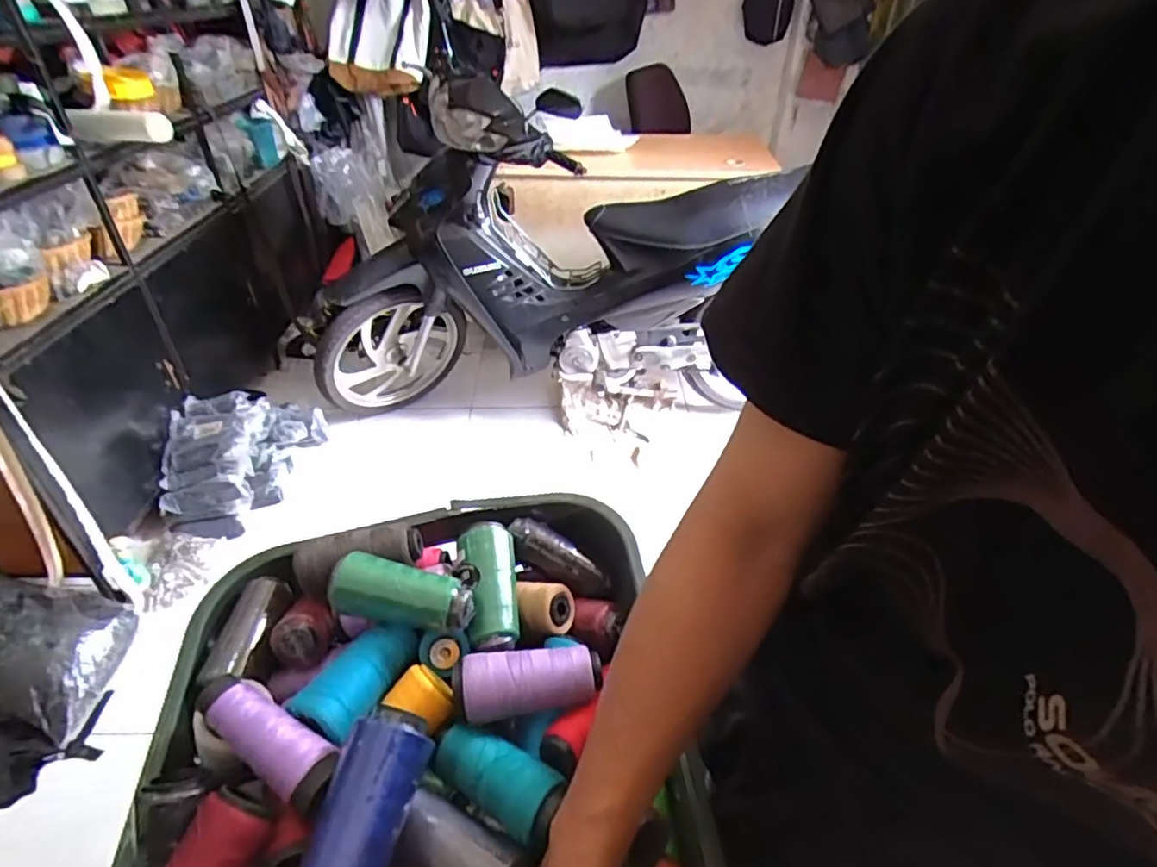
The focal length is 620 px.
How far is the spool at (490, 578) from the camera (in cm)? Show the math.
Edge pixels: (482, 522), (497, 649)
True size ≈ 11.8 cm
Apparent size = sqrt((497 - 482)^2 + (649 - 522)^2) = 128 px
Distance = focal length * true size / apparent size = 620 * 11.8 / 128 = 57.2 cm
